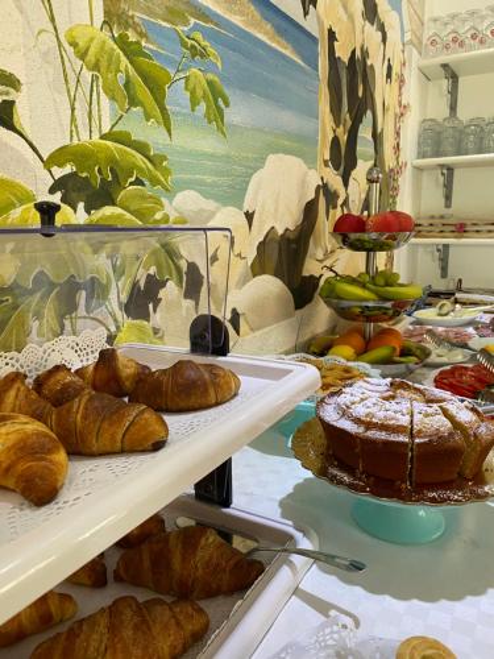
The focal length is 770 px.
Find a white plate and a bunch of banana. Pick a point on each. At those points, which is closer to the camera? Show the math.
White plate: at (443, 319), depth ≈ 185.9 cm
Bunch of banana: at (369, 287), depth ≈ 151.6 cm
Depths: 151.6 < 185.9
Answer: bunch of banana
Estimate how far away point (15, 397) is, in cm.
73.5
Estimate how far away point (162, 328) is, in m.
0.939
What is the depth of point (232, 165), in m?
1.276
